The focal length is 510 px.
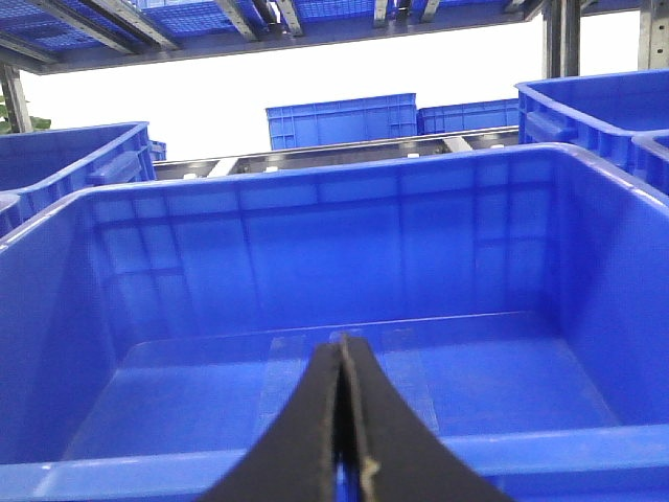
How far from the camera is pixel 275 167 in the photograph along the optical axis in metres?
1.120

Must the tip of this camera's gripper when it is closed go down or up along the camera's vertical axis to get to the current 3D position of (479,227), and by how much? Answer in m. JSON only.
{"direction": "up", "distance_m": 0.042}

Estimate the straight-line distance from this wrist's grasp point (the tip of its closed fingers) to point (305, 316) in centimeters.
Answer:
38.1

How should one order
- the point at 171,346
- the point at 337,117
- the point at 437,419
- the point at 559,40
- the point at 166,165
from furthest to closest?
the point at 559,40 → the point at 337,117 → the point at 166,165 → the point at 171,346 → the point at 437,419

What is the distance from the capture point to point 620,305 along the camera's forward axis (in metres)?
0.348

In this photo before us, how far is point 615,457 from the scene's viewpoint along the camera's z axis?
147 mm

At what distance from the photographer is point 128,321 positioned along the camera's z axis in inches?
19.36

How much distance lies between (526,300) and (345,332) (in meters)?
0.171

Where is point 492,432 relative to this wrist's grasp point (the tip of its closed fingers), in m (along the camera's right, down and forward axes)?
(0.111, 0.104, 0.249)

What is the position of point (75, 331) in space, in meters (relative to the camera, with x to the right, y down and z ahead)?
(-0.205, 0.074, 0.416)

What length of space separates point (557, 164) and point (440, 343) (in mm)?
181

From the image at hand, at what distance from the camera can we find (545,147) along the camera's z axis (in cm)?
42.7

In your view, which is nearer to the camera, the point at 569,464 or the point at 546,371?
the point at 569,464

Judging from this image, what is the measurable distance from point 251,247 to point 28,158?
0.508 meters

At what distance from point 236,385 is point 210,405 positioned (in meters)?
0.027

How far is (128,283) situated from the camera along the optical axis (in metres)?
0.482

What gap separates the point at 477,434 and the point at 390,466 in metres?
0.330

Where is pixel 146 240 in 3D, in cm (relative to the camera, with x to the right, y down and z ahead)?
(-16.6, 0.1, 46.4)

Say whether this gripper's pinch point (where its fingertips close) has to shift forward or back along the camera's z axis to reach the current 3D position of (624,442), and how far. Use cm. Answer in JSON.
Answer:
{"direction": "forward", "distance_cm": 3.4}

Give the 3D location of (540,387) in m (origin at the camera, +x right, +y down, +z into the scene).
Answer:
(0.161, 0.114, 0.399)

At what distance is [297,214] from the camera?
1.478 feet

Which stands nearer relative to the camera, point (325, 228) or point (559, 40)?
point (325, 228)

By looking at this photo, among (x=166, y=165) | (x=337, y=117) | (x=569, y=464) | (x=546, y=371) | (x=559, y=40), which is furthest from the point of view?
(x=559, y=40)

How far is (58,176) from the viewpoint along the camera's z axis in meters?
0.517

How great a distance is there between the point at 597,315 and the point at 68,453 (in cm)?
40.3

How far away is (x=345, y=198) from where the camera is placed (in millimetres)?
444

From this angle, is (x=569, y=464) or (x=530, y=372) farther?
(x=530, y=372)
